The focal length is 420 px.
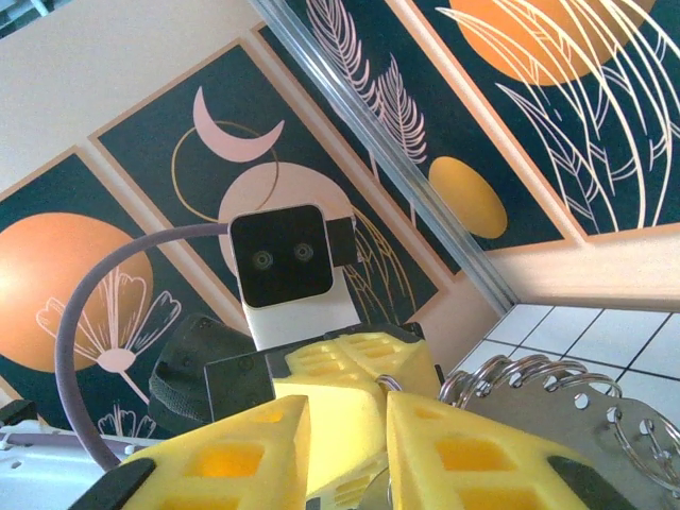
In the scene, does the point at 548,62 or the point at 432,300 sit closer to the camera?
the point at 548,62

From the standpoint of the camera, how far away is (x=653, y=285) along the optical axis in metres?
0.54

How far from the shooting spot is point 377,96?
747mm

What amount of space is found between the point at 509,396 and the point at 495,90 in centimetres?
52.1

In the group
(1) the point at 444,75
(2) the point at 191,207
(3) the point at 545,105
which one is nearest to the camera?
(3) the point at 545,105

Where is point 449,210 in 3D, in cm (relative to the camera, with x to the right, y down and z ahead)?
(21.6, -9.5, 82.0)

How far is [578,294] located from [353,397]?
69.2 centimetres

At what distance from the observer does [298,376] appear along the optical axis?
125mm

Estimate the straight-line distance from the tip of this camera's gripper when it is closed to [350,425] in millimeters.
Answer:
15

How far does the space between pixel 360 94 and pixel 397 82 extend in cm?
12.2

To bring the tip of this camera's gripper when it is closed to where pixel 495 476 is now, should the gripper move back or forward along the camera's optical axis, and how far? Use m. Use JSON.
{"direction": "back", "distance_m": 0.035}

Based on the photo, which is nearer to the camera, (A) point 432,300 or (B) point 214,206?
(B) point 214,206

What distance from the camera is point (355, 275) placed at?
31.62 inches

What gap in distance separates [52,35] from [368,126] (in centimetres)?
56.4

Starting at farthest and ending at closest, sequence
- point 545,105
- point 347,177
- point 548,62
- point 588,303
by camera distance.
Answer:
1. point 347,177
2. point 588,303
3. point 545,105
4. point 548,62

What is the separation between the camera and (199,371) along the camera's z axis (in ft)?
0.78

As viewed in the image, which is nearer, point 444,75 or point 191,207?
point 444,75

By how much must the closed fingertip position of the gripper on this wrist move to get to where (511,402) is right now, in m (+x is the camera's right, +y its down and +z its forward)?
(0.041, 0.002, 0.012)

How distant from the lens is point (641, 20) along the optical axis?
360 millimetres

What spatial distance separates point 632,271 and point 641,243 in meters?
0.06

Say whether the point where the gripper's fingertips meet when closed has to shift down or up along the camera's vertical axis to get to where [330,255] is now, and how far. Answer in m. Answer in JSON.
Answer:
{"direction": "up", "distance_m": 0.036}

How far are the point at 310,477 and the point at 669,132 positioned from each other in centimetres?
47.5

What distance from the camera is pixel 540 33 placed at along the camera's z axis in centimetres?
43.6

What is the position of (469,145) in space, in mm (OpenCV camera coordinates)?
(200, -177, 647)

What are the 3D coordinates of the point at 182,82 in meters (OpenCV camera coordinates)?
(-0.284, -0.319, 0.752)

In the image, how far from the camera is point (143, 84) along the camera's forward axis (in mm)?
736

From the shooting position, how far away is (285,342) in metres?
0.19
